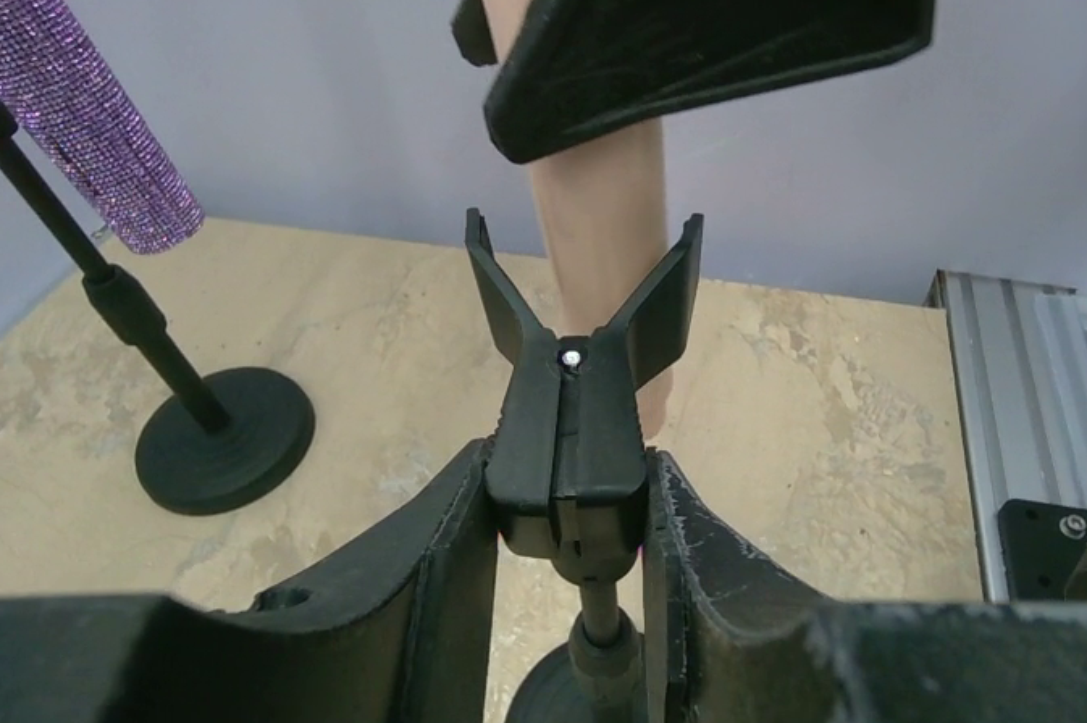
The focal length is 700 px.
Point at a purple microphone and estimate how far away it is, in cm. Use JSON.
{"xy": [29, 52], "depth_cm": 24.6}
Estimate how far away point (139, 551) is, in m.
0.409
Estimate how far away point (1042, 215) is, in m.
0.481
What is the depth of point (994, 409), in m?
0.457
